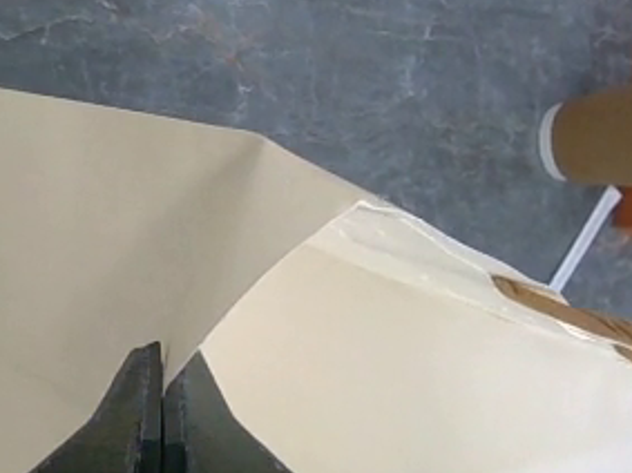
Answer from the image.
Which is the closer of the two, the surface at (159, 391) or the surface at (371, 157)?
[A] the surface at (159, 391)
[B] the surface at (371, 157)
Answer:
A
What's the camera's distance to the surface at (552, 152)?
[A] 34.5 centimeters
[B] 71.3 centimeters
Answer:
B
Of the two, the surface at (427, 215) and the surface at (115, 342), which one is farther back?
[A] the surface at (427, 215)
[B] the surface at (115, 342)
Answer:
A
I'd like to know which is nearer the camera: the surface at (23, 264) or the surface at (539, 92).
[A] the surface at (23, 264)
[B] the surface at (539, 92)
Answer:
A
